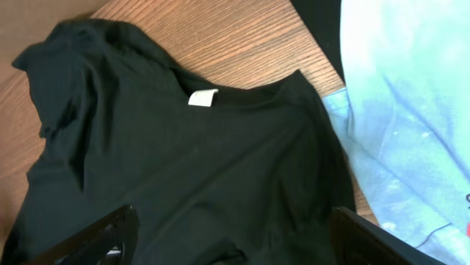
Prompt: hand lined up w/ the small white neck label to within 0.032 meters?
Response: no

Prompt: How far must I translate sideways so my jaws align with the dark fabric near (228, 171) (metres)?
Response: left by 0.007 meters

Prompt: camera to the dark fabric near (228, 171) distance pls
[metres]
Response: 0.286 meters

